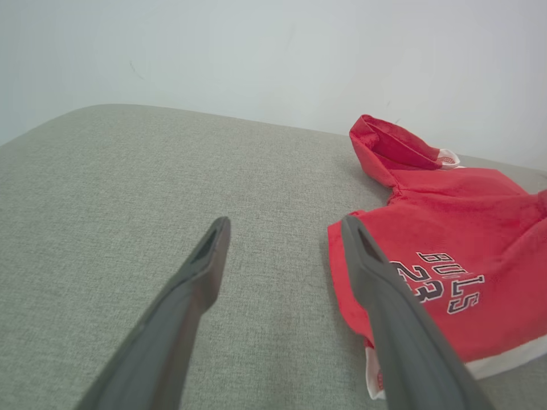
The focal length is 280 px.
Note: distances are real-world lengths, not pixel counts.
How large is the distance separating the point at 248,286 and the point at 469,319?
0.161 m

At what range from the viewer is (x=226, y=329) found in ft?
0.581

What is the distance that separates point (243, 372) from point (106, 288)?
0.110m

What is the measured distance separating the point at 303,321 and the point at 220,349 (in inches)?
2.26

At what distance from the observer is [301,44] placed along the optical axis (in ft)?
1.881

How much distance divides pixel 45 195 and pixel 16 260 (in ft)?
0.254

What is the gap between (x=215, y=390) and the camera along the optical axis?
0.502 feet

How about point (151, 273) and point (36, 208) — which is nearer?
point (151, 273)

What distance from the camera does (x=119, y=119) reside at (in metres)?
0.409

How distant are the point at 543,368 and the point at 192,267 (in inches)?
10.24

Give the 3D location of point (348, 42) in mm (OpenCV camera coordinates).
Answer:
(155, -334, 567)

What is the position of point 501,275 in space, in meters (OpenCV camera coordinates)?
(0.178, 0.055, 0.201)

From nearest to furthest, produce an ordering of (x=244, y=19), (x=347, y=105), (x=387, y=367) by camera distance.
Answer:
1. (x=387, y=367)
2. (x=244, y=19)
3. (x=347, y=105)

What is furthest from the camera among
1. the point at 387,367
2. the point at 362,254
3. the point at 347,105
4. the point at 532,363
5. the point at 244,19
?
the point at 347,105

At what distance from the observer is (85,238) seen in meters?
0.217

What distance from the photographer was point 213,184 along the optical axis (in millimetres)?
286

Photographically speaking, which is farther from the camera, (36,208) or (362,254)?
(36,208)

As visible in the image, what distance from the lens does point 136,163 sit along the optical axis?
30.6 centimetres

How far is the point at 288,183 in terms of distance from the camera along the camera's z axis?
30.2cm

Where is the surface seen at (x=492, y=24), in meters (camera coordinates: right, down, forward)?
(0.444, -0.369, 0.533)

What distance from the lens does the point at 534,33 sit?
533 millimetres

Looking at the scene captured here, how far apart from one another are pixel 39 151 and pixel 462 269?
0.451m

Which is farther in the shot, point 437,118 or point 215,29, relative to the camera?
point 437,118
